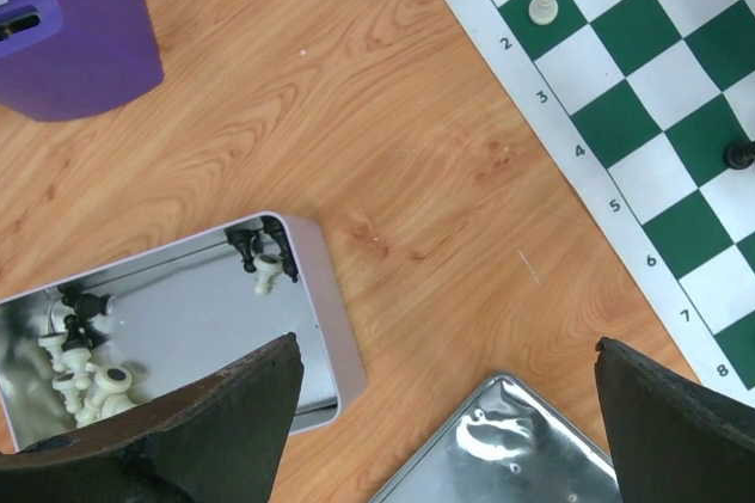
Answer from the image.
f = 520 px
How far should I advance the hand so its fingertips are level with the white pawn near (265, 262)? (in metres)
0.118m forward.

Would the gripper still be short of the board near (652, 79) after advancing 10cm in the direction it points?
yes

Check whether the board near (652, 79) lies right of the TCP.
yes

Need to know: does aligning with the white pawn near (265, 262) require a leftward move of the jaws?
yes

